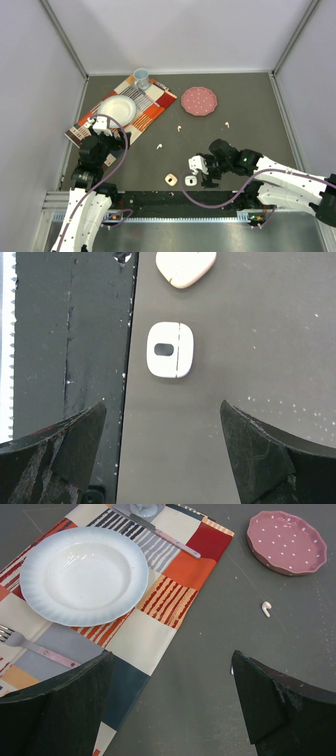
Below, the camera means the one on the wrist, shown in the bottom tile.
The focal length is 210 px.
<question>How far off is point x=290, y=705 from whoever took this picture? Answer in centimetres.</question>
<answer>Roughly 7.6 centimetres.</answer>
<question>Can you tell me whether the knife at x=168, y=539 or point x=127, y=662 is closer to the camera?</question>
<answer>Point x=127, y=662 is closer to the camera.</answer>
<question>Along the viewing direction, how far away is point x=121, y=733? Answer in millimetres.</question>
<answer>It's roughly 295 millimetres from the lens.</answer>
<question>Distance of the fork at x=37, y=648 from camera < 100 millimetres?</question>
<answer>No.</answer>
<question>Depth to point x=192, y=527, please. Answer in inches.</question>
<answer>Estimated at 18.6 inches.</answer>
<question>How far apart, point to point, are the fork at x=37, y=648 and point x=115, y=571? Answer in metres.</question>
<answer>Around 0.188 metres.</answer>
